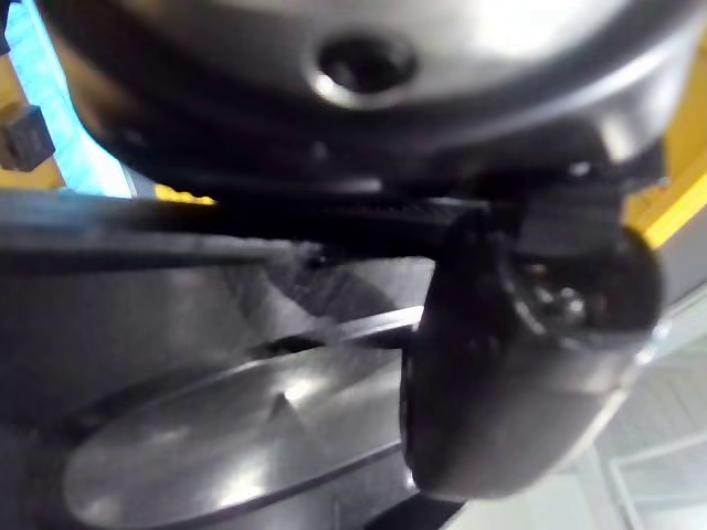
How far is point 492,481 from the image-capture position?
0.238 ft

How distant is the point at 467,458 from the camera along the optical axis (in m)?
0.07

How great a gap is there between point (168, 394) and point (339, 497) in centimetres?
7.0

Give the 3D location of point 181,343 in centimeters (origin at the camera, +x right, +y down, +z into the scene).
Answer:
(-3.5, 1.2, 6.3)

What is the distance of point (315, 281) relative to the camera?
0.236 feet

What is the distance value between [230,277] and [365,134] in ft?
0.12

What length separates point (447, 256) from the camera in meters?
0.07

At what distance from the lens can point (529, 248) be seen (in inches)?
2.08

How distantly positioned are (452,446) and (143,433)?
0.07 metres

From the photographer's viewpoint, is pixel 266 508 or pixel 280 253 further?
pixel 266 508

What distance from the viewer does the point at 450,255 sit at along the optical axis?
0.209 feet

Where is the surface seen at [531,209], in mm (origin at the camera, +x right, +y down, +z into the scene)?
(26, -12, 53)

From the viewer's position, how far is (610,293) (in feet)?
0.17

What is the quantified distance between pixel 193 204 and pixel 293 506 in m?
0.09

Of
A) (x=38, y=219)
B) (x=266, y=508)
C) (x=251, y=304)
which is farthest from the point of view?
(x=266, y=508)

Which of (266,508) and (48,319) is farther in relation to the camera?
(266,508)

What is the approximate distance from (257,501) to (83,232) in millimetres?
82

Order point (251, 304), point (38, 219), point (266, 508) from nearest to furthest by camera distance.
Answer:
point (38, 219), point (251, 304), point (266, 508)

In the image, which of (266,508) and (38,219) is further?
(266,508)

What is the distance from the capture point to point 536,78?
0.139 feet

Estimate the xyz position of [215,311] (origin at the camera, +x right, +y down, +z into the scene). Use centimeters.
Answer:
(-2.9, 0.6, 6.3)

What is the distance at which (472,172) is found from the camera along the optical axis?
0.167 feet

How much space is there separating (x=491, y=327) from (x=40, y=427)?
81mm
